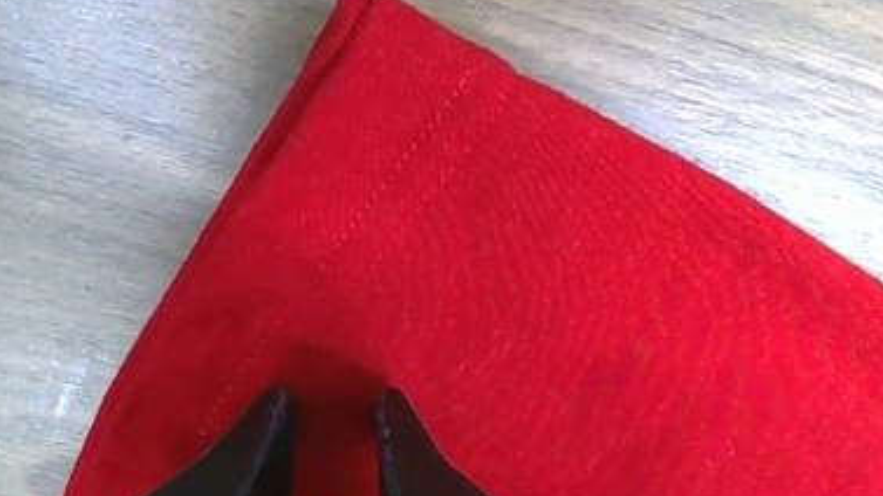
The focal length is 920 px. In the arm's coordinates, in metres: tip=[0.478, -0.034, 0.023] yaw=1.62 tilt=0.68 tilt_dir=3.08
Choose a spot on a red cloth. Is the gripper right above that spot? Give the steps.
Red cloth: at (631, 352)
Going straight down, the gripper lands at: (330, 409)
Error right in the image ~ 0.049 m
Error up in the image ~ 0.009 m
Image right, in the arm's axes = (cos(yaw), sin(yaw)) = (cos(1.62), sin(1.62)) = (-0.049, 0.999)
Image up, in the arm's axes = (-sin(yaw), cos(yaw)) = (-0.999, -0.049)
Move = error right * image right + error up * image up = 0.049 * (-0.049, 0.999) + 0.009 * (-0.999, -0.049) = (-0.011, 0.049) m
New position = tip + move = (0.478, -0.034) + (-0.011, 0.049) = (0.467, 0.015) m
Length of the move = sqrt((-0.011)**2 + 0.049**2) = 0.050 m
Lined up (within 0.02 m)? 0.050 >= 0.02, so no
